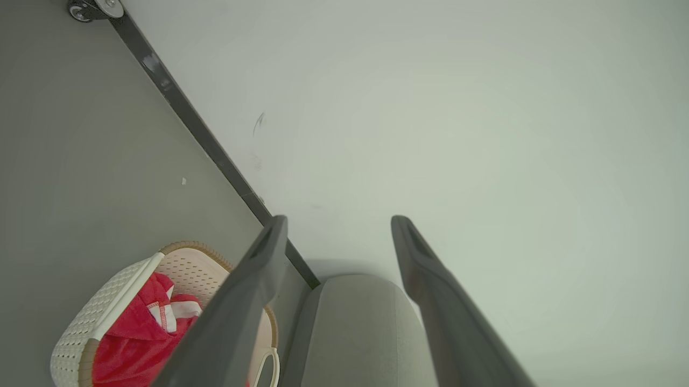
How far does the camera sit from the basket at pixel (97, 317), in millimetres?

267 mm

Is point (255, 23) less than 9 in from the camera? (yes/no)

no

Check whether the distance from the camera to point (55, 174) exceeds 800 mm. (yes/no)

no

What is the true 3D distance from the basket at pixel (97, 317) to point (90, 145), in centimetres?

30.8 cm

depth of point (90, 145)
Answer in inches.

16.7 in

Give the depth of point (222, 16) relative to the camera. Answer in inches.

18.9 in

